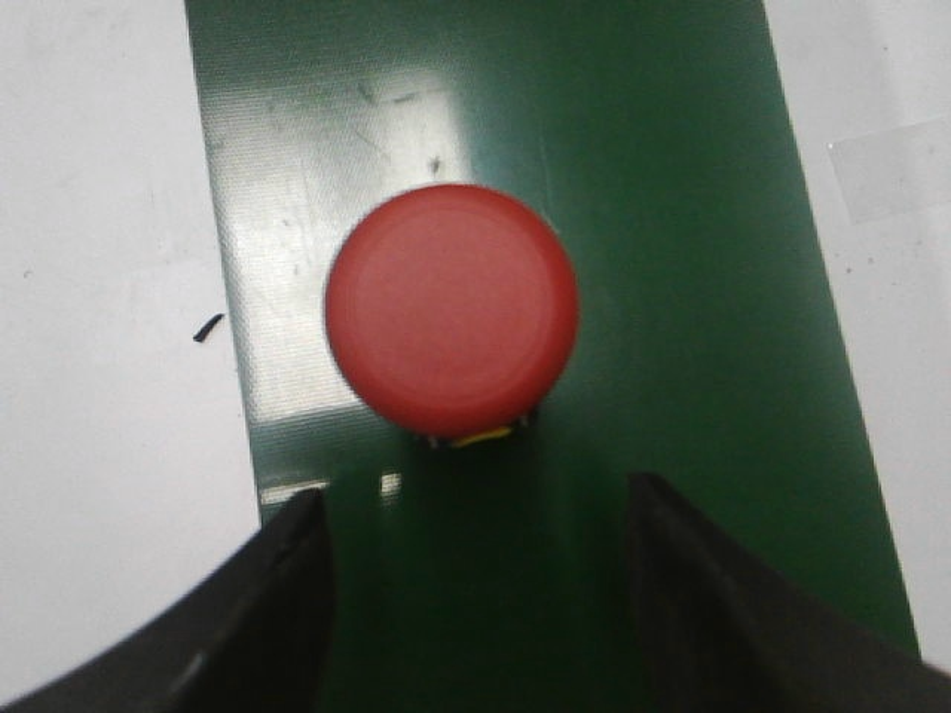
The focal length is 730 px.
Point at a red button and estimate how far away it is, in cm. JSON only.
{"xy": [450, 315], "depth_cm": 9.6}
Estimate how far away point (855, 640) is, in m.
0.07
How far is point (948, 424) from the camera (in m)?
0.25
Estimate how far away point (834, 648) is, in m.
0.07
